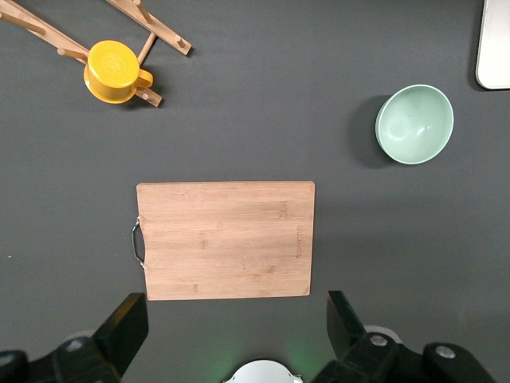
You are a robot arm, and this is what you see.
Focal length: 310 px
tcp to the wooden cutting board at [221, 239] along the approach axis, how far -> 43.4 cm.
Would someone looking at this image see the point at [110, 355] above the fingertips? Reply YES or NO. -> NO.
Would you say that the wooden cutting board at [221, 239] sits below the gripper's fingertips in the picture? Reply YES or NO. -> NO.
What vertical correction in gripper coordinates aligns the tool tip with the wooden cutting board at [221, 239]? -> 6.3 cm down.
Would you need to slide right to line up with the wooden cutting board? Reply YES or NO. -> NO.
